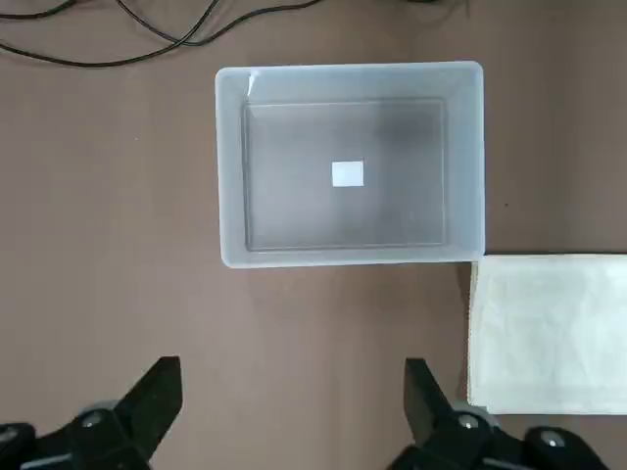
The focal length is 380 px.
Only counting the approach direction, the small white label near [347, 173] is forward of the fingertip plane by 42 centimetres.
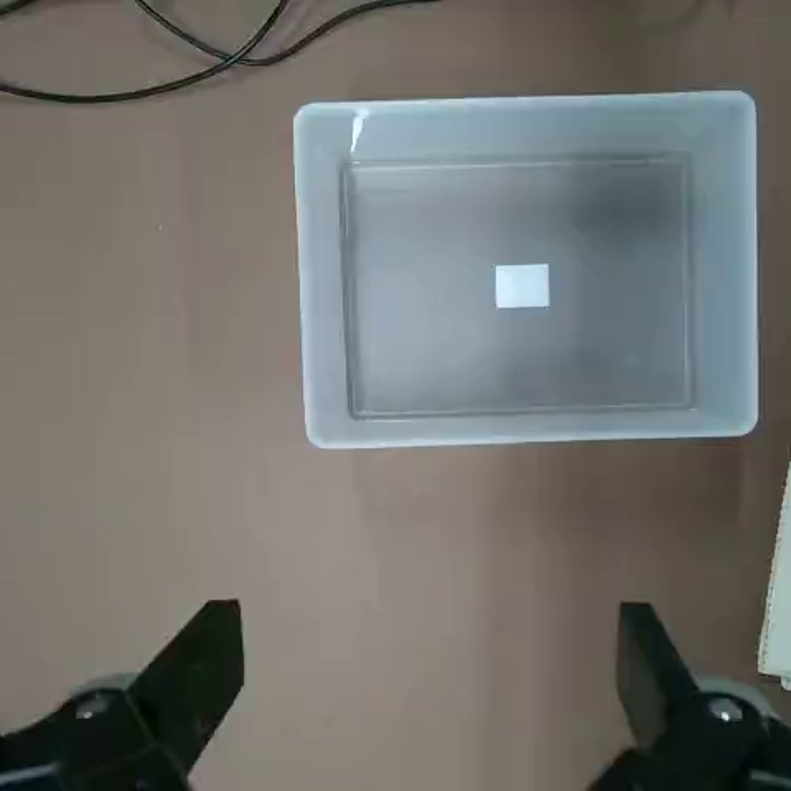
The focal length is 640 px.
Only counting the approach direction, the small white label near [521, 284] is forward of the fingertip plane by 41 centimetres.
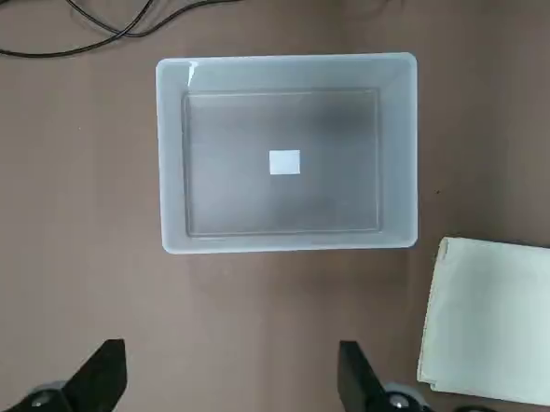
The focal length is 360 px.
Only counting the approach direction, the small white label near [283, 162] is forward of the fingertip plane by 41 centimetres.
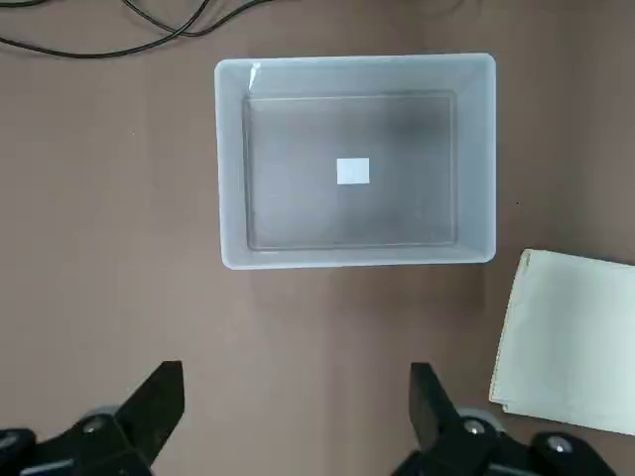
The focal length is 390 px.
Only counting the approach direction, the small white label near [353, 171] is forward of the fingertip plane by 41 centimetres.
